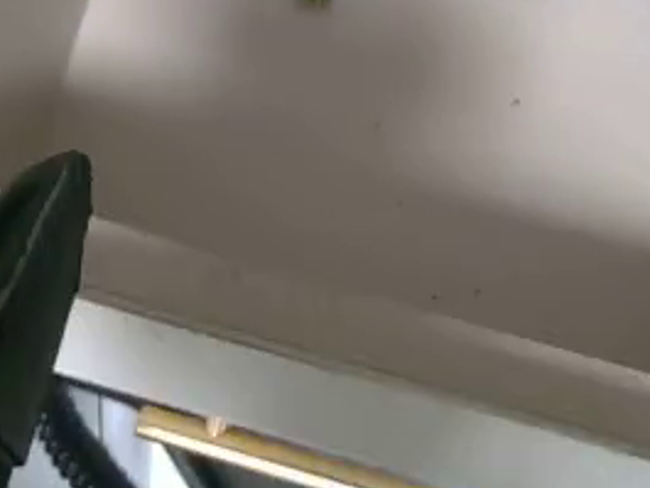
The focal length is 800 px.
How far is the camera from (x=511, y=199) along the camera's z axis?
0.37 metres

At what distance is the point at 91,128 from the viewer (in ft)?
1.22

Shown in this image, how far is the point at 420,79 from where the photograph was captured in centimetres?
37.3

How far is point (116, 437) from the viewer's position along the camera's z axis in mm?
495

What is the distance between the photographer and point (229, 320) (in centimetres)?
22.0

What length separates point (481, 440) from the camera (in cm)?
21.2

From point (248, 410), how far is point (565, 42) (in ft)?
0.81

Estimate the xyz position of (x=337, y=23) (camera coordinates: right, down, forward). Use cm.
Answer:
(0.6, -10.4, 37.4)

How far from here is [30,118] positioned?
1.162ft

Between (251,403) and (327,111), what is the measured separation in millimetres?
189

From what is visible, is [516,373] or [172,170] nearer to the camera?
[516,373]

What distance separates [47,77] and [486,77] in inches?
7.90

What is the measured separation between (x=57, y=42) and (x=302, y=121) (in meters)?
0.12

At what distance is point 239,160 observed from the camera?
0.37 m

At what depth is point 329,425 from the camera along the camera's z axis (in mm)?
215

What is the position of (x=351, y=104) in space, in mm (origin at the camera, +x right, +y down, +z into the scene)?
(13, -66, 373)

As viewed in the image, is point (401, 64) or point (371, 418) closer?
point (371, 418)

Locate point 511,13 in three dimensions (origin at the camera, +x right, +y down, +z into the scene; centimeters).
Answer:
(8.8, -10.9, 37.4)

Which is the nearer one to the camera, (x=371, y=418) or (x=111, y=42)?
(x=371, y=418)

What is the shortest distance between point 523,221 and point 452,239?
0.111 feet

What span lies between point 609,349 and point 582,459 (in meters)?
0.16
